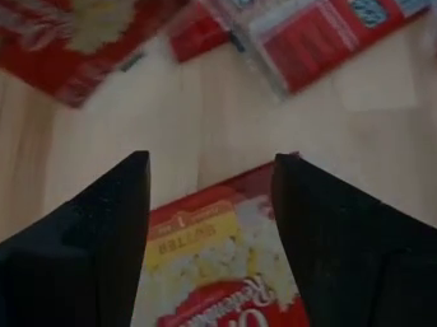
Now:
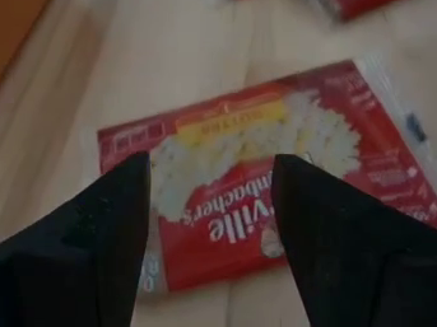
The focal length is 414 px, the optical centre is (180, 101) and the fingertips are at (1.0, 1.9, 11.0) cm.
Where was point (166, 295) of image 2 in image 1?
out of view
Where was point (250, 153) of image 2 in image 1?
[206, 277]
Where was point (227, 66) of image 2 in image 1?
[180, 157]
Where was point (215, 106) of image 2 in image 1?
[170, 218]
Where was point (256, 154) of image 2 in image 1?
[212, 278]
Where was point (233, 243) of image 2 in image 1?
out of view
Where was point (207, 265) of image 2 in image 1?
out of view
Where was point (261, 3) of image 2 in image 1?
[208, 71]
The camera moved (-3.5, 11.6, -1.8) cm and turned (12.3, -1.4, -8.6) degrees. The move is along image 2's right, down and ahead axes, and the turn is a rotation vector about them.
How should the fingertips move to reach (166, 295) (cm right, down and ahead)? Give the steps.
Match in image 1: out of view, so can't triangulate
Estimated depth ~ 19.5 cm
Right of the camera = (x - centre x) * depth / focal length = (166 - 180) * 19.5 / 414 = -0.7 cm
Down from the camera = (y - centre y) * depth / focal length = (295 - 101) * 19.5 / 414 = 9.1 cm
Offset = (right, down, depth) - fingertips = (-0.7, 9.1, 19.5) - (1.0, 1.9, 11.0) = (-1.7, 7.2, 8.5) cm
Between the fingers? no
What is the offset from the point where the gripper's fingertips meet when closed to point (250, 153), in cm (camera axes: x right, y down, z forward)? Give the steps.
Match in image 1: (206, 277)
Lens distortion: small
Without the rotation = (206, 277) rotated by (-12.3, 1.4, 8.6) degrees = (183, 398)
Disparity in y = 398 - 153 = 245 px
Pixels from centre = 398 - 101 = 297 px
Depth = (focal length * move down - pixels from centre * move ahead) / disparity = (414 * 11.6 - 297 * (-1.8)) / 245 = (4802.4 - (-534.6)) / 245 = 5337 / 245 = 21.8 cm
Right of the camera = (x - centre x) * depth / focal length = (250 - 180) * 21.8 / 414 = 3.7 cm
Down from the camera = (y - centre y) * depth / focal length = (153 - 101) * 21.8 / 414 = 2.7 cm
Offset = (right, down, depth) - fingertips = (3.7, 2.7, 21.8) - (1.0, 1.9, 11.0) = (2.7, 0.8, 10.8) cm
Between the fingers? no
